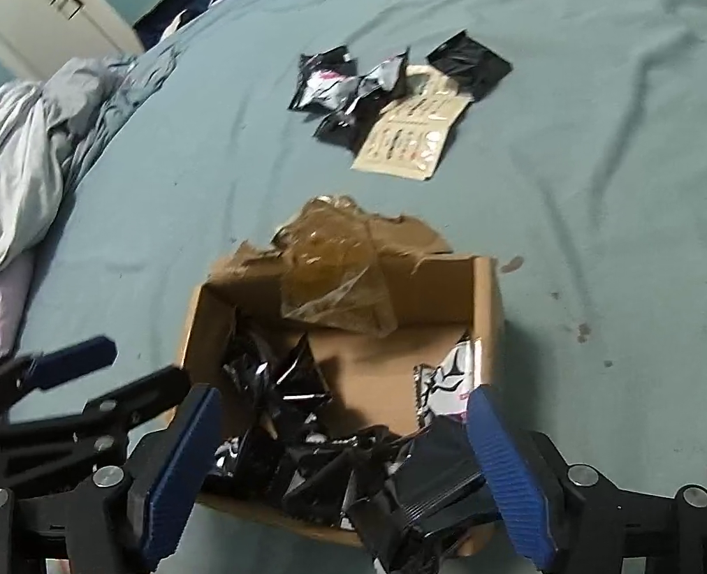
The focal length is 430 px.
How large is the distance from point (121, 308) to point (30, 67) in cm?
264.4

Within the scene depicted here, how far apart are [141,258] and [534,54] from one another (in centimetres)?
45.6

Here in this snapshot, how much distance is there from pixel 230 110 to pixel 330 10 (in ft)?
0.740

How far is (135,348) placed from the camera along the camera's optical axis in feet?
1.229

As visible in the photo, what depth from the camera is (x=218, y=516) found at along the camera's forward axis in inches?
10.32

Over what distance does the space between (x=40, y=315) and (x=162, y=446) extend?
1.999 ft

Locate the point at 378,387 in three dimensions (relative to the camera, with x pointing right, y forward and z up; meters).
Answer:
(0.015, 0.262, -0.062)

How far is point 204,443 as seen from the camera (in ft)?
0.319

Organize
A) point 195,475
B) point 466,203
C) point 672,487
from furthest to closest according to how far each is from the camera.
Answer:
point 466,203
point 672,487
point 195,475

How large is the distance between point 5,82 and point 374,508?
3.148 meters

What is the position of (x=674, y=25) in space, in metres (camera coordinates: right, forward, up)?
(0.304, 0.262, 0.243)

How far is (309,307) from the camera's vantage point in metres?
0.231

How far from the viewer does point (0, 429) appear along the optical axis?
0.113m

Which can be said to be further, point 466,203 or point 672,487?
point 466,203

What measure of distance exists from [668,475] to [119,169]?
0.760 metres

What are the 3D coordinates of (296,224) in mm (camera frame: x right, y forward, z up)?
(-29, 218, 32)

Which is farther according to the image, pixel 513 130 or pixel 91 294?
pixel 91 294

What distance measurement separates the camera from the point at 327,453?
20.4 cm

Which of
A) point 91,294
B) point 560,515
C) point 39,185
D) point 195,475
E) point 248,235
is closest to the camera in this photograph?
point 560,515

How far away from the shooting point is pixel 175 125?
0.584m

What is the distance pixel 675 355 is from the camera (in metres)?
0.183

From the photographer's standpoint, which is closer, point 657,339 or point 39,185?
point 657,339

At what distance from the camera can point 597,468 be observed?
0.596 feet
